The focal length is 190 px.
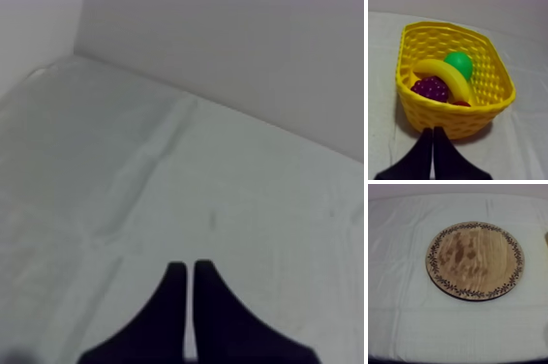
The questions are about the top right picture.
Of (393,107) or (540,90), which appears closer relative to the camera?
(393,107)

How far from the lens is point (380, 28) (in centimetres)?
49.0

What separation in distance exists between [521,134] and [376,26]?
487 mm

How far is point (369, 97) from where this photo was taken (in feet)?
1.050

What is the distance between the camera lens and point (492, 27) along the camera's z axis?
673mm

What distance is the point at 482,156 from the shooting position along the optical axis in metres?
0.303

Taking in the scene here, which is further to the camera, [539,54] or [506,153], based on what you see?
[539,54]

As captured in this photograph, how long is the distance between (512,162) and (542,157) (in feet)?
0.246

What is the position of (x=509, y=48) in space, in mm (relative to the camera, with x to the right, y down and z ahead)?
(175, -140, 607)

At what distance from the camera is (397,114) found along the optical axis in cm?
31.3

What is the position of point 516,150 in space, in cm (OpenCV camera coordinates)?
(11.2, 11.4, 32.8)

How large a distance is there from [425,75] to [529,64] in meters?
0.364

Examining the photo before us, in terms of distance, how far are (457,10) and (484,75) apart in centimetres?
34.3

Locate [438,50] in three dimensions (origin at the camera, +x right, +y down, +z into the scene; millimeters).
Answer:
(-43, -89, 411)

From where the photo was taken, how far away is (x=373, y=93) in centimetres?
33.0

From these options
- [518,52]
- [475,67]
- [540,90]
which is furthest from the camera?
[518,52]

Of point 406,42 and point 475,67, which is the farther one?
point 475,67

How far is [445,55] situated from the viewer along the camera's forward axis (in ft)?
1.381

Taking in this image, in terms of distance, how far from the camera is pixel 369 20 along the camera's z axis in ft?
1.657

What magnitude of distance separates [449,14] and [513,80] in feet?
1.065

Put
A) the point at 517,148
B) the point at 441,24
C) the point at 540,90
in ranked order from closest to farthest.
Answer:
the point at 517,148
the point at 441,24
the point at 540,90

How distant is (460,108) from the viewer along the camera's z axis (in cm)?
22.4

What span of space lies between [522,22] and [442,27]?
0.432 m
